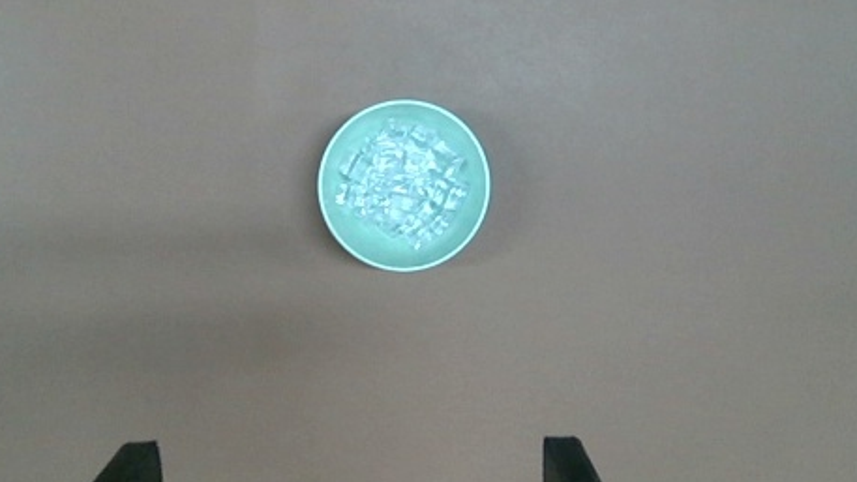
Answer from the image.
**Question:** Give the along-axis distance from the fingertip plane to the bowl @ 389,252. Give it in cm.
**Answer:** 43.0 cm

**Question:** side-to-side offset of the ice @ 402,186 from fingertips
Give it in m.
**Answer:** right 0.017 m

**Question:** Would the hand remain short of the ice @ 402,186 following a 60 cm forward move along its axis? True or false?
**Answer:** false

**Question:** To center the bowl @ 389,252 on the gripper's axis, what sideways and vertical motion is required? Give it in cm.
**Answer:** right 0.6 cm / down 3.8 cm

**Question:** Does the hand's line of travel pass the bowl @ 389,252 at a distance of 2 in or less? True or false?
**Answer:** true

